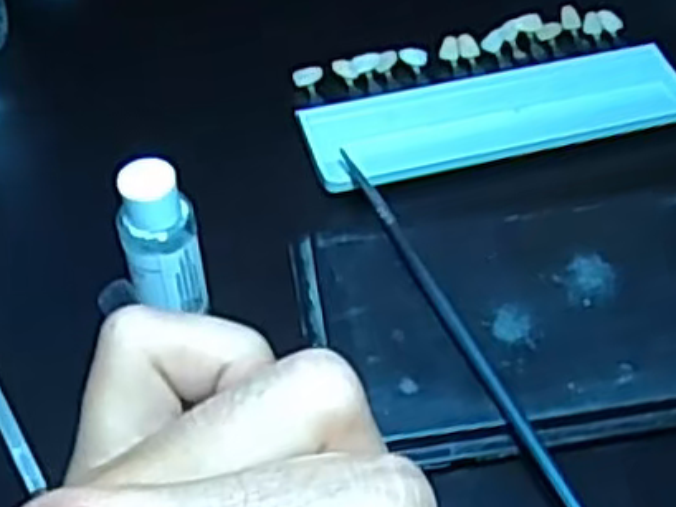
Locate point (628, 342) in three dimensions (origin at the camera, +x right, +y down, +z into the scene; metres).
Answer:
(0.089, 0.027, 0.321)

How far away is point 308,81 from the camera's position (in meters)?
0.423

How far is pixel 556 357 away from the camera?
0.318m

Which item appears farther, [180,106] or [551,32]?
[180,106]

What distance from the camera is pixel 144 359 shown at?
0.189 m

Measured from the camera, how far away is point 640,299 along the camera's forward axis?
1.085 feet

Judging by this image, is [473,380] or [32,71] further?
[32,71]

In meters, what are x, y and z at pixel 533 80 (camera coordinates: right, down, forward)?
(0.078, -0.069, 0.419)

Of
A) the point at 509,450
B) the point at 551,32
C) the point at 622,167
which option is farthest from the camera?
the point at 551,32

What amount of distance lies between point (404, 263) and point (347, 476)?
18.3 cm

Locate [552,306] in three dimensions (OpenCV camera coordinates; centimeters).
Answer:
(6.8, 1.7, 33.1)

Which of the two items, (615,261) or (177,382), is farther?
(615,261)

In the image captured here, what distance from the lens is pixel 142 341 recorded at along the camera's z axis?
190mm

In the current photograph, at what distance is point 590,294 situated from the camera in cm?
33.3

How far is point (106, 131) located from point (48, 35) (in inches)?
1.98

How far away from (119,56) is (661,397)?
30.9 cm

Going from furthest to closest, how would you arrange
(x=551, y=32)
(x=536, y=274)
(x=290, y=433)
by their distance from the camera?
(x=551, y=32) → (x=536, y=274) → (x=290, y=433)

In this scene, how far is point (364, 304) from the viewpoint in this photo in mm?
332

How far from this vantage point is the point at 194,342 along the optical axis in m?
0.192

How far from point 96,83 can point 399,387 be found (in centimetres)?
25.8

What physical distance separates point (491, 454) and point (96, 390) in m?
0.147

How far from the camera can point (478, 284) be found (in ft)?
1.102
